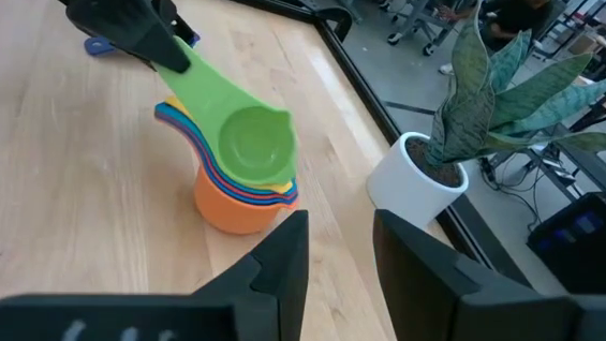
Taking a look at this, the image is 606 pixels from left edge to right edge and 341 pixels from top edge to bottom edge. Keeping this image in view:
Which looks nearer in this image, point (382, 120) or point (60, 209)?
point (60, 209)

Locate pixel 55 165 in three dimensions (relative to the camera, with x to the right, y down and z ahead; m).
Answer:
(-0.192, -0.004, 0.268)

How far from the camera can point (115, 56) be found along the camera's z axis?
381mm

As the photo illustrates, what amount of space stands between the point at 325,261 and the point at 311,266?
0.017m

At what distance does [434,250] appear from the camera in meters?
0.075

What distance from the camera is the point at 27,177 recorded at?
0.830 feet

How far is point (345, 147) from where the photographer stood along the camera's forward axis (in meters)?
0.459

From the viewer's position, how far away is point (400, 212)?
392mm

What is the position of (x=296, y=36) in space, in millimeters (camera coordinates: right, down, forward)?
(-12, -242, 626)

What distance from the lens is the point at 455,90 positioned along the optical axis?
32.7 cm

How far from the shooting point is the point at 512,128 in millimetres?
331

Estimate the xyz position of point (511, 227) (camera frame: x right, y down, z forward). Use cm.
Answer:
(127.4, 35.1, 210.9)

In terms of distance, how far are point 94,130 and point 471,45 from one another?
338 millimetres

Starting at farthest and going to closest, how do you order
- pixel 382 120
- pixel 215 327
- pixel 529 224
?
pixel 529 224, pixel 382 120, pixel 215 327

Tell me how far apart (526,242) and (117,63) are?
236.3 cm

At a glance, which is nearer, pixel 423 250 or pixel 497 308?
pixel 497 308

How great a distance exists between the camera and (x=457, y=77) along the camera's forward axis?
32.0cm

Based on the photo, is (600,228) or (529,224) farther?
(529,224)

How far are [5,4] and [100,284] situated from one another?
1.092 feet

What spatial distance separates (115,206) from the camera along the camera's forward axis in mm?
268

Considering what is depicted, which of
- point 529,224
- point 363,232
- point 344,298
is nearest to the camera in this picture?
point 344,298

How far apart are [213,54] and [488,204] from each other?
2.194 meters

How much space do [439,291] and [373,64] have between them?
2924mm
